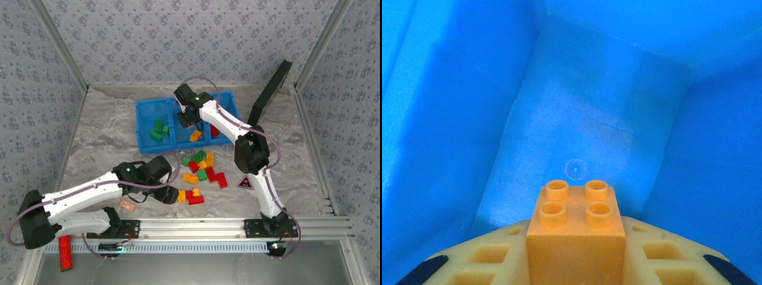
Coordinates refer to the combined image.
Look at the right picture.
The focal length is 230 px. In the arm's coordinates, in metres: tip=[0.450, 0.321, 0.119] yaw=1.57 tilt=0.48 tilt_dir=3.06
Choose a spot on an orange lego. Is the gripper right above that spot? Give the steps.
Orange lego: at (577, 207)
Where the gripper would land: (575, 230)
Gap right in the image: about 0.000 m
Gap up in the image: about 0.011 m
Image right, in the arm's axes = (cos(yaw), sin(yaw)) = (cos(1.57), sin(1.57)) = (0.001, 1.000)
Image up, in the arm's axes = (-sin(yaw), cos(yaw)) = (-1.000, 0.001)
Move = gap right * image right + gap up * image up = 0.000 * (0.001, 1.000) + 0.011 * (-1.000, 0.001) = (-0.011, 0.000) m
Target = tip + move = (0.450, 0.321) + (-0.011, 0.000) = (0.439, 0.321) m
Distance to move = sqrt((-0.011)^2 + 0.000^2) = 0.011 m
Lined up (within 0.02 m)? 0.011 < 0.02, so yes
